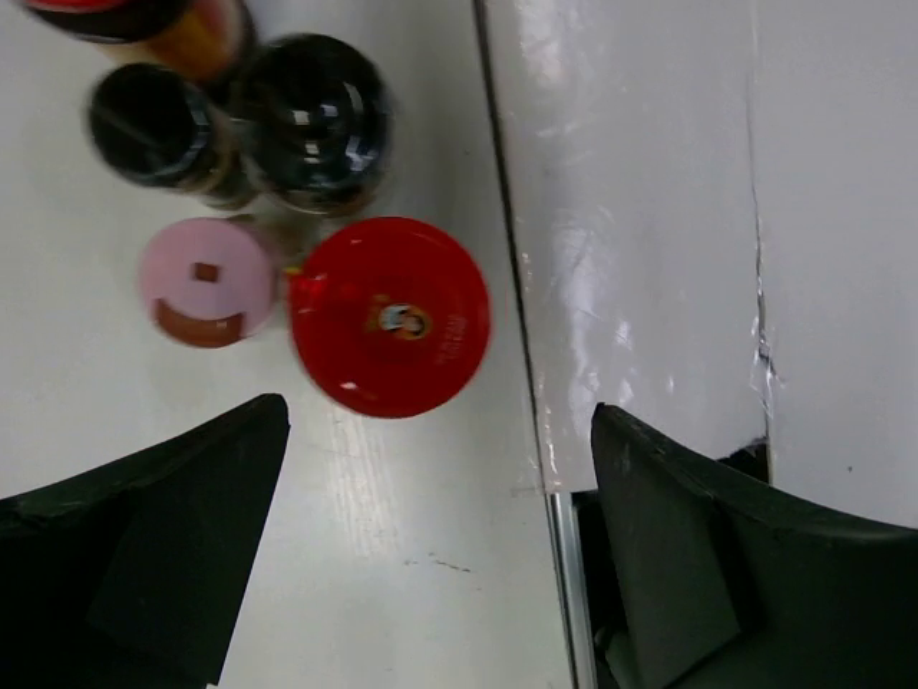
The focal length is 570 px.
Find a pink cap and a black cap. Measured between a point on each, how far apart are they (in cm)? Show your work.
Pink cap: pixel (208, 276), depth: about 19.9 cm
Black cap: pixel (310, 101), depth: about 18.8 cm
Gap across the image: about 6.9 cm
Depth gap = 19.9 - 18.8 = 1.1 cm
Distance = sqrt(gap across the image^2 + depth gap^2) = sqrt(6.9^2 + 1.1^2) = 7.0 cm
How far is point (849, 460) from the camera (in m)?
0.37
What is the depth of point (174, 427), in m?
0.30
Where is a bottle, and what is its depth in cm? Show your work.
Position in the image: (158, 129)
Opposite edges: (134, 182), (211, 105)
Apparent size = sqrt((211 - 134)^2 + (182 - 105)^2) = 109 px
True size: about 3.8 cm
Distance from the camera = focal length * true size / apparent size = 570 * 3.8 / 109 = 19.9 cm
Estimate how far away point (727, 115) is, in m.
0.33
